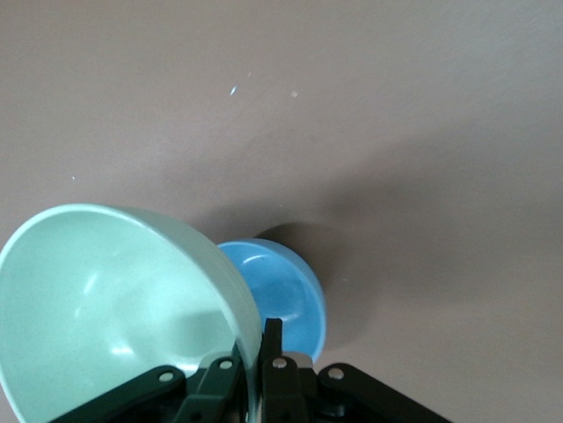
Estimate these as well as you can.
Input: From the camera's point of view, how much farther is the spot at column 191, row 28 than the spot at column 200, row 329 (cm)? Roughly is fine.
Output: 12 cm, approximately.
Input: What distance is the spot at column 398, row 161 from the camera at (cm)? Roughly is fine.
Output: 27 cm.
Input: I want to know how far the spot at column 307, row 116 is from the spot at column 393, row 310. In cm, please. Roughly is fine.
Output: Somewhere around 19 cm.
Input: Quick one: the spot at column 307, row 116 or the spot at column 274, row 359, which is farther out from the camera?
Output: It's the spot at column 307, row 116.
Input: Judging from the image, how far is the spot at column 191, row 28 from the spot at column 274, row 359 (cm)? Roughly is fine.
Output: 29 cm or so.
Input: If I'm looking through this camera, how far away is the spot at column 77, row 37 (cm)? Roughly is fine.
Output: It's 35 cm away.
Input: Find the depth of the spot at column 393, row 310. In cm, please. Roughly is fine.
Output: About 30 cm from the camera.
